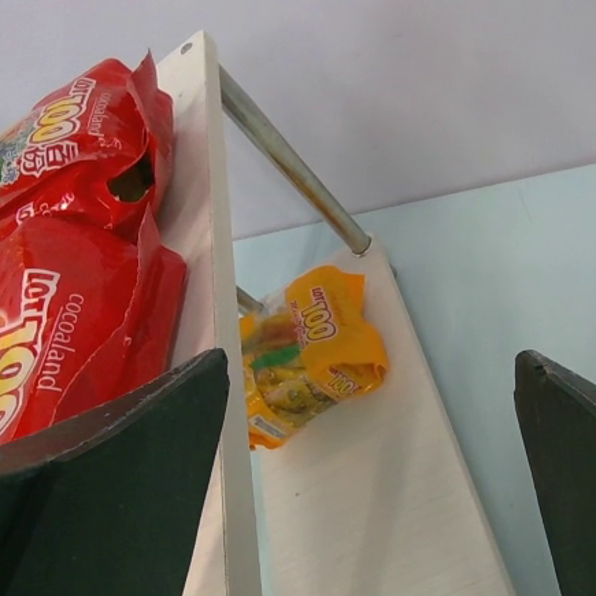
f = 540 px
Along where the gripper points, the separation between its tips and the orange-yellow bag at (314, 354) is 190 mm.
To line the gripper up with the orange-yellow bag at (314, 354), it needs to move 53 mm to the left.
